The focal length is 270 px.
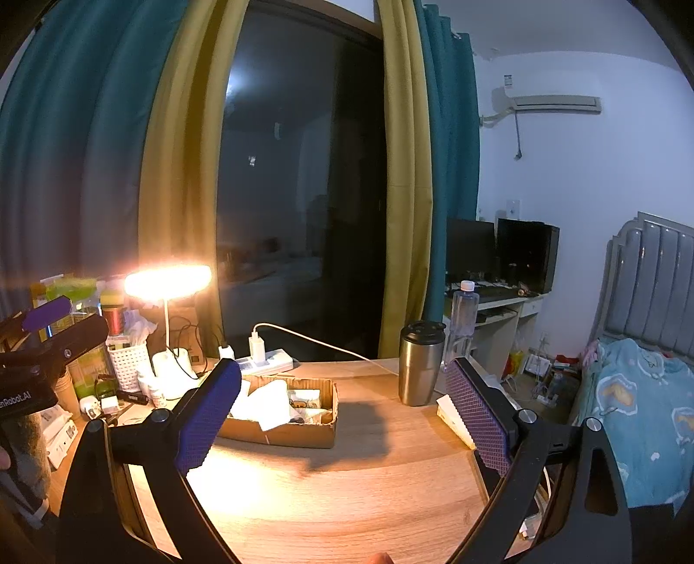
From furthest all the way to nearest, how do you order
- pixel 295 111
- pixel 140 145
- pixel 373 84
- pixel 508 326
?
1. pixel 508 326
2. pixel 373 84
3. pixel 295 111
4. pixel 140 145

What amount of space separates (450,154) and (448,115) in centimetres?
24.6

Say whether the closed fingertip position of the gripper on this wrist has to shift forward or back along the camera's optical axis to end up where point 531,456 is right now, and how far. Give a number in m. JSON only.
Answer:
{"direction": "back", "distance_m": 0.082}

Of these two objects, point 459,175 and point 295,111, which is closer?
point 295,111

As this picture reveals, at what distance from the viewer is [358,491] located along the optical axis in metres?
0.299

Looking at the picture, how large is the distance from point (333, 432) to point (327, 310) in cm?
74.8

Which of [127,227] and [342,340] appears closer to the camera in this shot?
[127,227]

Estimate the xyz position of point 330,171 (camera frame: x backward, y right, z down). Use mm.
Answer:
(-1058, -53, -473)

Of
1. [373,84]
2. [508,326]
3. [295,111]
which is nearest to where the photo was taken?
[295,111]

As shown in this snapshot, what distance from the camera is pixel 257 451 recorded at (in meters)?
0.365

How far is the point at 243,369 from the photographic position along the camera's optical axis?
569 millimetres

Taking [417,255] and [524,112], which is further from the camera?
[524,112]

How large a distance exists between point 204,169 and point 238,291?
0.463m

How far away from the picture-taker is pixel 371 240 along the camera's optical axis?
1.131 metres

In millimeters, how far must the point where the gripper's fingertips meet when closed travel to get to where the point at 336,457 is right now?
343

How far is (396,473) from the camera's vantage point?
331 millimetres

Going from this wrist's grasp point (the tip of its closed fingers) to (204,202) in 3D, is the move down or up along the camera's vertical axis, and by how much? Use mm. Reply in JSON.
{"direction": "up", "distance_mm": 245}

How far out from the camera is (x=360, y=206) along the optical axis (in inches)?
44.16

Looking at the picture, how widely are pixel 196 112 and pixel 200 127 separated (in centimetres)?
6.4

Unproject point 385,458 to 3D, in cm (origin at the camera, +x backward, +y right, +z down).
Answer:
(-36.3, 6.8, 28.4)

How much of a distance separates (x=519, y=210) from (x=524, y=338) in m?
0.945

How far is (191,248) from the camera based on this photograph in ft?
2.156

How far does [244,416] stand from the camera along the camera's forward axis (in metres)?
0.386

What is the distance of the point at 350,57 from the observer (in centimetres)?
101.2

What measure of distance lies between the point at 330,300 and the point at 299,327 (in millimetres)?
173

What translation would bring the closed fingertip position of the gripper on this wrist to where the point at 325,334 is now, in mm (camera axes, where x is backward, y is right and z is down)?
(-990, -76, 181)

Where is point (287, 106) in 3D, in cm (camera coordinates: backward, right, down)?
(-93.0, -23.3, -74.2)
